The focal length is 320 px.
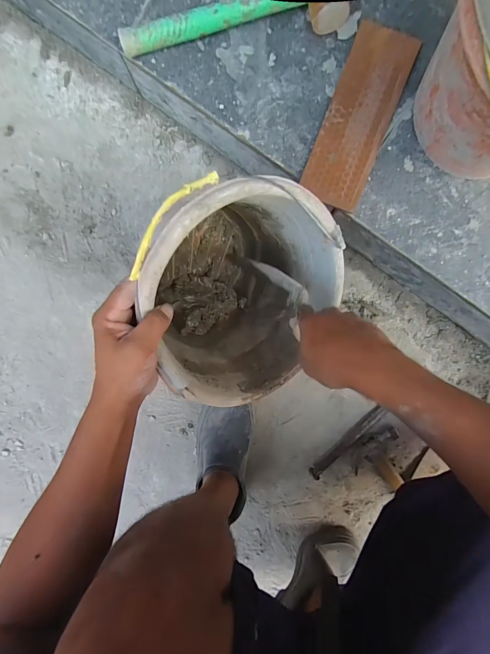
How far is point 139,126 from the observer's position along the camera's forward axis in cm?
58.1

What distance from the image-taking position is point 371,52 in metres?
0.454

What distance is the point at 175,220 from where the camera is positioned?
281mm

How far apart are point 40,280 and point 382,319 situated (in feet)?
2.077

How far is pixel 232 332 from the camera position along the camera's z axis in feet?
1.747

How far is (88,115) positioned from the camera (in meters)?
0.586

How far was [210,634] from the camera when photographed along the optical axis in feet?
0.692

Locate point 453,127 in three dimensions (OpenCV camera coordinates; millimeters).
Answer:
(247, -236, 373)

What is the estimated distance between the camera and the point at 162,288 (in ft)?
1.634

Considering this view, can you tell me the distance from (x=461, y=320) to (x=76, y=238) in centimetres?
70.1

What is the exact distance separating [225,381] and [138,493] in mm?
403

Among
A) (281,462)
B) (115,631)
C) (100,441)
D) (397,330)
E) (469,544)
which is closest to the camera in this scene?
(115,631)

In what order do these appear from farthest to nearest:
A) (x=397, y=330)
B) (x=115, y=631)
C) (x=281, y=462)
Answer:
(x=281, y=462) > (x=397, y=330) > (x=115, y=631)

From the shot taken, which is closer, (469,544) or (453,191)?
(469,544)

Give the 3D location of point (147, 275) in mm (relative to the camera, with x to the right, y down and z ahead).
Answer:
(-88, -47, 284)

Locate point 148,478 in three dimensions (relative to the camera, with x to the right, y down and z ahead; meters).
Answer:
(-0.200, 0.313, 0.656)

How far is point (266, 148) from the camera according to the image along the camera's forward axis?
47.0 cm

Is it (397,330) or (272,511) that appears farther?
(272,511)

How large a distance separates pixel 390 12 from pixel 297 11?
0.135 metres

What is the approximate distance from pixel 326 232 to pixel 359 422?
1.216 ft

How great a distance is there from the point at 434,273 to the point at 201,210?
368 millimetres

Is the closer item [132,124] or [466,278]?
[466,278]

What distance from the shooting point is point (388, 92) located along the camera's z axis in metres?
0.453
